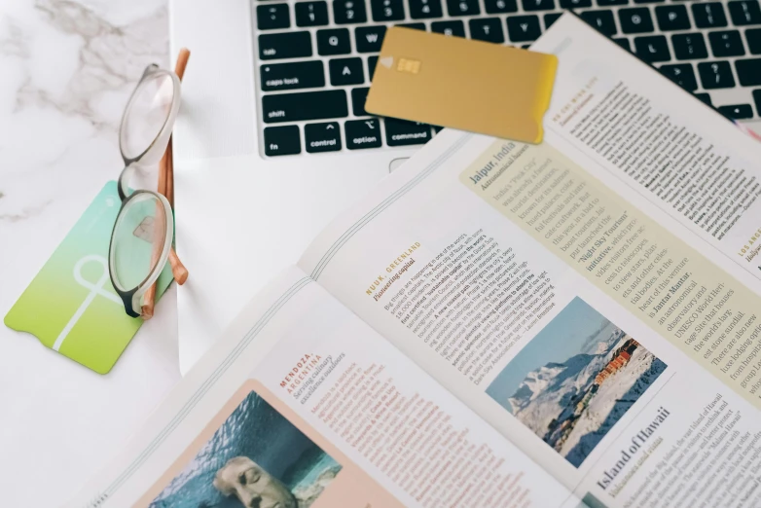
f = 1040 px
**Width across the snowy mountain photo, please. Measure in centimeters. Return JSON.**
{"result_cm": 5.3}

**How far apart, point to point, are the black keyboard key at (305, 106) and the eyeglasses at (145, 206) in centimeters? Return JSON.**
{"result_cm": 9.0}

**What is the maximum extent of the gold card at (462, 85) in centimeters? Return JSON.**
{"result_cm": 8.6}

